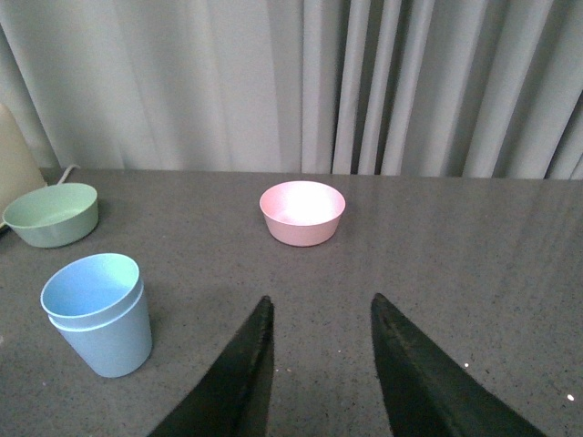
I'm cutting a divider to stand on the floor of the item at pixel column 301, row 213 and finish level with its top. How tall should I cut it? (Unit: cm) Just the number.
4.3
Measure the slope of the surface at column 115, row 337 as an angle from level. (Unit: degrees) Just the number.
84
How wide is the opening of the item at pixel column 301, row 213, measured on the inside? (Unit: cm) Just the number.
11.4
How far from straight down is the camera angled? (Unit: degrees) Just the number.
57
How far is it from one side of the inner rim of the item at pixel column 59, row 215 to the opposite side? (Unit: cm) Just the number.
11.7
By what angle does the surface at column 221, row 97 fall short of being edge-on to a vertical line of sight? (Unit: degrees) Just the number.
5
